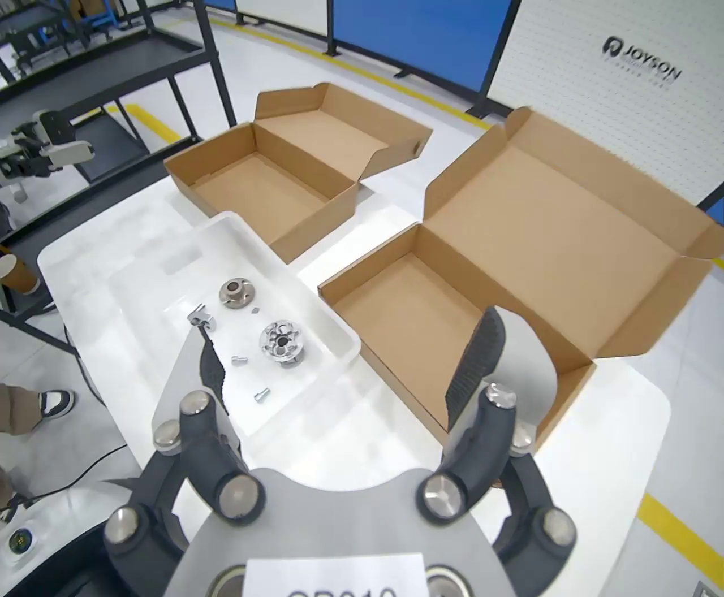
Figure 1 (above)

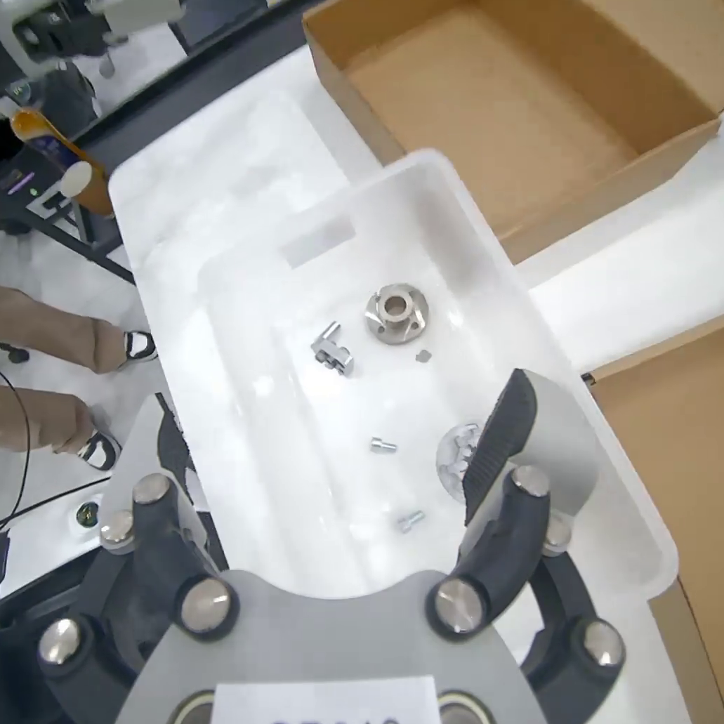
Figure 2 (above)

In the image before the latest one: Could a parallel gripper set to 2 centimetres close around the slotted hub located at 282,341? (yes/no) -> No.
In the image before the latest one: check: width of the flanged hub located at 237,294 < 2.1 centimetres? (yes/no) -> No.
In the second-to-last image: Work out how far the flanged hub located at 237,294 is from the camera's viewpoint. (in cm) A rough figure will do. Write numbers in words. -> Forty-two centimetres.
